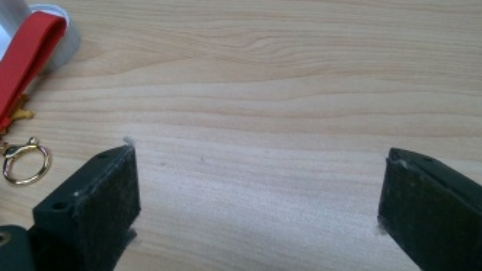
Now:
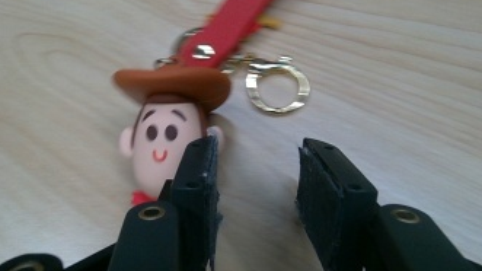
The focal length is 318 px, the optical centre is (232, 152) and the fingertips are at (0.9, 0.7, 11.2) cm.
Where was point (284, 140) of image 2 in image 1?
[31, 203]
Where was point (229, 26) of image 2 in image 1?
out of view
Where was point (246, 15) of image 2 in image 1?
out of view
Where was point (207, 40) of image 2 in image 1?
out of view
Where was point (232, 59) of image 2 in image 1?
out of view
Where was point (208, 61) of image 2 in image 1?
out of view
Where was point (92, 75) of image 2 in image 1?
out of view
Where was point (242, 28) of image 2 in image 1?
out of view
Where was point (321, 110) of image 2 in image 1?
[61, 171]
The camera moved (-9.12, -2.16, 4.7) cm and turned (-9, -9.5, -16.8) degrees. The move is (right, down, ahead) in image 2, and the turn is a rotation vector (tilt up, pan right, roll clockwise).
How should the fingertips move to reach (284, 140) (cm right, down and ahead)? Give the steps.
Match in image 1: (31, 203)
Lens distortion: small
Without the rotation = (31, 203) rotated by (9, 9.5, 16.8) degrees = (99, 103)
Shift in x = 99 - 284 = -185 px
Pixels from centre = 99 - 232 = -133 px
Depth = (focal length × move right - pixels from centre × move ahead) / shift = (318 × (-9.12) - (-133) × 4.7) / (-185) = (-2900.16 - (-625.1)) / (-185) = -2275.06 / (-185) = 12.3 cm
Right of the camera = (x - centre x) × depth / focal length = (284 - 232) × 12.3 / 318 = 2.0 cm
Down from the camera = (y - centre y) × depth / focal length = (140 - 152) × 12.3 / 318 = -0.5 cm
From the fingertips = (right, down, depth) - fingertips = (2.0, -0.5, 12.3) - (0.9, 0.7, 11.2) = (1.1, -1.2, 1.1) cm
Would the fingertips close on that exact spot? maybe
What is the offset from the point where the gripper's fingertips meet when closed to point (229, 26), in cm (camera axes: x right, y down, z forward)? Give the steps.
Match in image 1: out of view, so can't triangulate
Depth ≈ 13.4 cm
Right of the camera = (x - centre x) × depth / focal length = (229 - 232) × 13.4 / 318 = -0.1 cm
Down from the camera = (y - centre y) × depth / focal length = (26 - 152) × 13.4 / 318 = -5.3 cm
From the fingertips = (right, down, depth) - fingertips = (-0.1, -5.3, 13.4) - (0.9, 0.7, 11.2) = (-1.0, -6.0, 2.2) cm
Would the fingertips close on that exact spot? no
